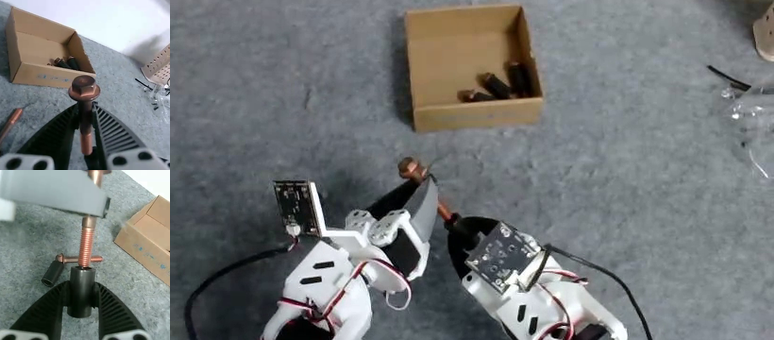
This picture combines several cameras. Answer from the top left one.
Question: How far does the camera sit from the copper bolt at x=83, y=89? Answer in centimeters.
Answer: Around 10.9 centimeters.

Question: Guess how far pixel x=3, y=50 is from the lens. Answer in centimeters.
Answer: Roughly 29.7 centimeters from the viewpoint.

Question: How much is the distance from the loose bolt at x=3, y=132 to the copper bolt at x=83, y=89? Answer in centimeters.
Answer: Looks like 14.8 centimeters.

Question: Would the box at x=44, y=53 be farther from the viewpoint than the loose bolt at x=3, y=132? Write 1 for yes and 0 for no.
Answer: 1

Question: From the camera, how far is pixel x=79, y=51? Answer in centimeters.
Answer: The depth is 37.9 centimeters.

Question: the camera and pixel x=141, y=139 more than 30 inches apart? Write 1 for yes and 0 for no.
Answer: 0

